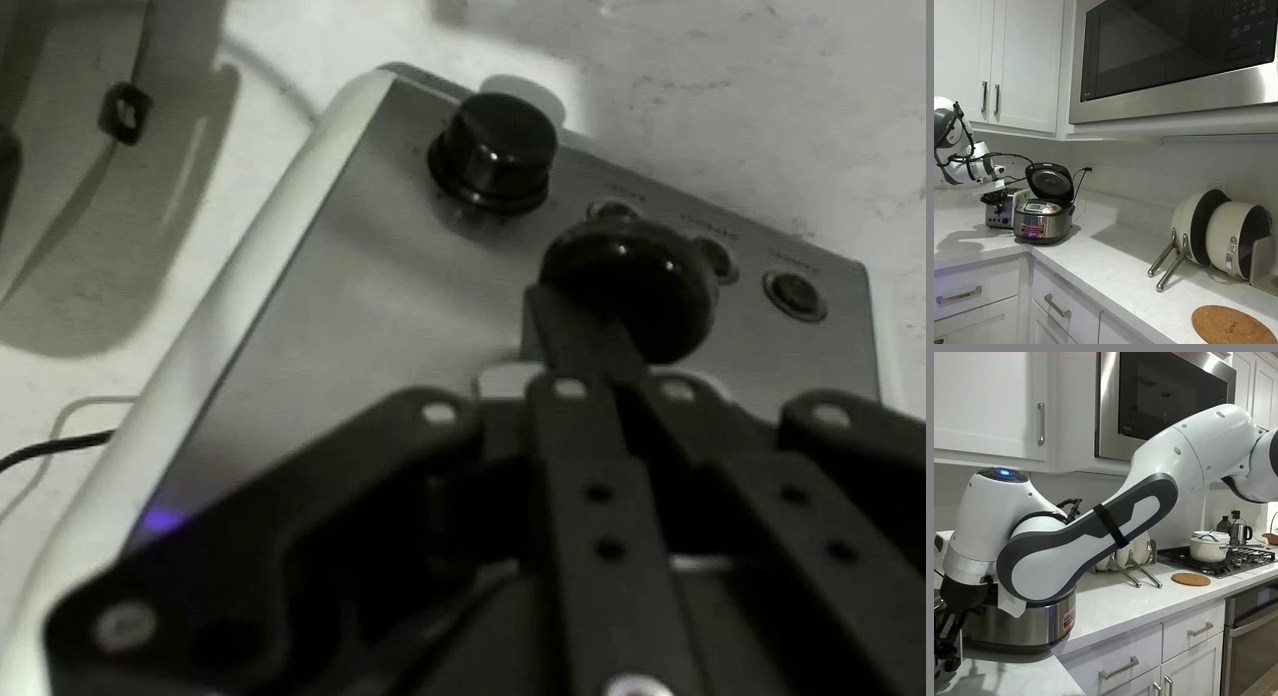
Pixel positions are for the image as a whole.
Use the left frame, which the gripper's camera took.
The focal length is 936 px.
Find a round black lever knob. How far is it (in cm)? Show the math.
Position in the image: (661, 285)
Opposite edges: (572, 228), (710, 330)
Size in the image = √((710 − 572)² + (330 − 228)²) = 172 px
Real size ≈ 3.0 cm
Distance from the camera = focal length × real size ÷ size in the image = 936 × 3.0 ÷ 172 = 16.3 cm
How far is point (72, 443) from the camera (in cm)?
45.0
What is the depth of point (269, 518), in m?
0.100
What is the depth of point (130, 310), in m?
0.386
